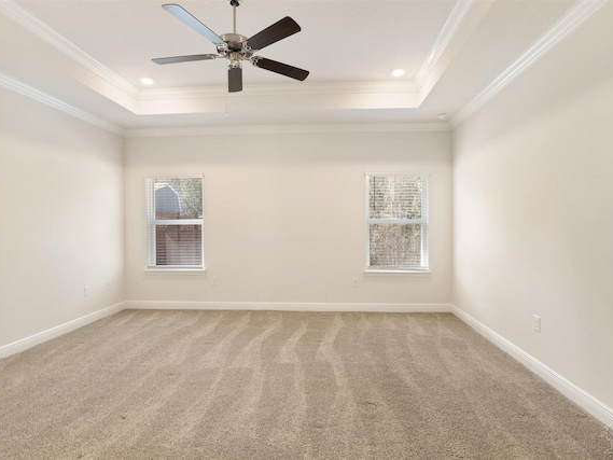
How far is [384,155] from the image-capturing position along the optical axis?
13.8ft

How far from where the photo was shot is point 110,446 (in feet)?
5.64

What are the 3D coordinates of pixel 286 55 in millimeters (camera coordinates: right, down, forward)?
(-192, -1704, 2973)

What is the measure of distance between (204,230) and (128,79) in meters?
2.01

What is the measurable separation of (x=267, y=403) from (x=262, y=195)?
9.32 feet

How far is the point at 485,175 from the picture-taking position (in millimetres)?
3194

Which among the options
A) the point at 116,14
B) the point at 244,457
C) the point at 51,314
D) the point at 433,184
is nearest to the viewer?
the point at 244,457

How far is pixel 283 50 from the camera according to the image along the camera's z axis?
2.88m

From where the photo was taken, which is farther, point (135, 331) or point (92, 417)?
point (135, 331)

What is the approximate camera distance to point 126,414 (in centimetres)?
201

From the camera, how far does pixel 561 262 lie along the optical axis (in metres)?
2.15

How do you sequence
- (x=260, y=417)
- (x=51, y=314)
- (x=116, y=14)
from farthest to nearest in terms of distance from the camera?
(x=51, y=314), (x=116, y=14), (x=260, y=417)

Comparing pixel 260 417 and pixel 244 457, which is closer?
pixel 244 457

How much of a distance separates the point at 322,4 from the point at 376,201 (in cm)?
253

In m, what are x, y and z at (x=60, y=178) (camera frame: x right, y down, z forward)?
(-2.75, -0.58, 3.52)

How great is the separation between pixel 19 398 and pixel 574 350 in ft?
12.8

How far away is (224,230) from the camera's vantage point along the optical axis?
14.5 ft

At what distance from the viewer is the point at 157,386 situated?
2353 mm

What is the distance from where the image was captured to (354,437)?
1.73 m

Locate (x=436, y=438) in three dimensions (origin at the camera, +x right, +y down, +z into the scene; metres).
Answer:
(0.75, 1.19, 1.71)

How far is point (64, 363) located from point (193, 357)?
1100 millimetres

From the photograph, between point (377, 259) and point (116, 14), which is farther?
point (377, 259)

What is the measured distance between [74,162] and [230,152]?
1816mm
